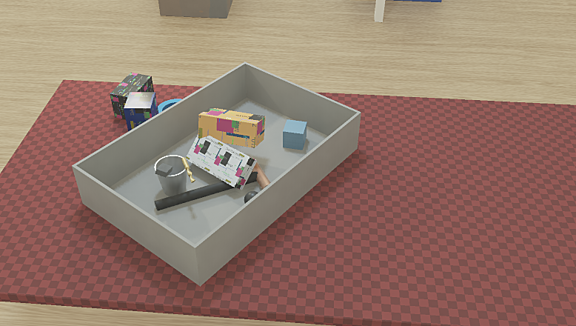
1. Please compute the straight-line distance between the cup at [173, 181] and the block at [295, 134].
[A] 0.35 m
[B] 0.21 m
A
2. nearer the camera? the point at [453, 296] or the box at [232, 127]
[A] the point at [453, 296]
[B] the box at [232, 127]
A
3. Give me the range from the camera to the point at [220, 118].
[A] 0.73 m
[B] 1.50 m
B
